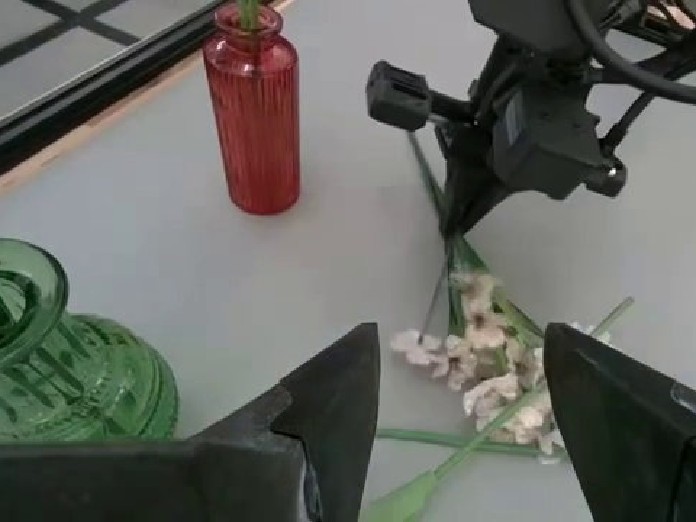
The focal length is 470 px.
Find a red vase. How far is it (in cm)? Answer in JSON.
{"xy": [253, 108], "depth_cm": 26.7}
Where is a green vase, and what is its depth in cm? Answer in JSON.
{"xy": [38, 361], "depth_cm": 14.8}
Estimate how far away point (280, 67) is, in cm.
25.9
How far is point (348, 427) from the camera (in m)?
0.077
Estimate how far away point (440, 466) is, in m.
0.263
